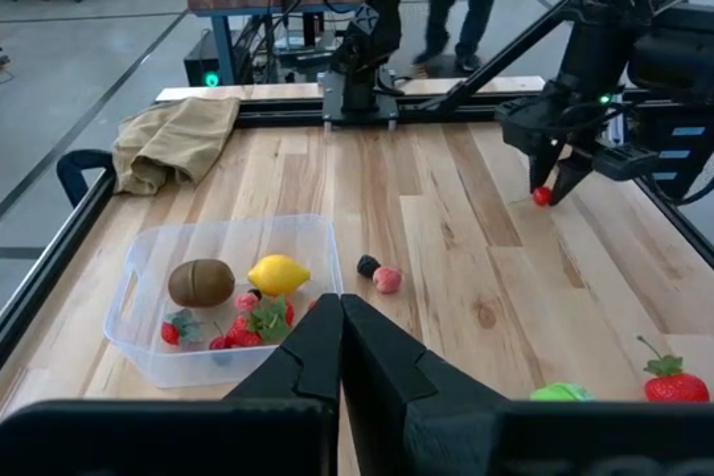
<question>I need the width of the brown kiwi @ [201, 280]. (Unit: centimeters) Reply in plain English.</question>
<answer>The brown kiwi @ [201, 280] has a width of 6.6 centimeters.</answer>
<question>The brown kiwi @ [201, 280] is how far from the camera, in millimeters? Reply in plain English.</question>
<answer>The brown kiwi @ [201, 280] appears at a camera distance of 427 millimeters.</answer>
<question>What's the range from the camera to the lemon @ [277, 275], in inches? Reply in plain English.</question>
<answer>The range from the camera to the lemon @ [277, 275] is 16.9 inches.</answer>
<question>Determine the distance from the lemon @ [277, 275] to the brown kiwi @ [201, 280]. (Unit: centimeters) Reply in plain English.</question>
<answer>A string stretched from the lemon @ [277, 275] to the brown kiwi @ [201, 280] would measure 7.5 centimeters.</answer>
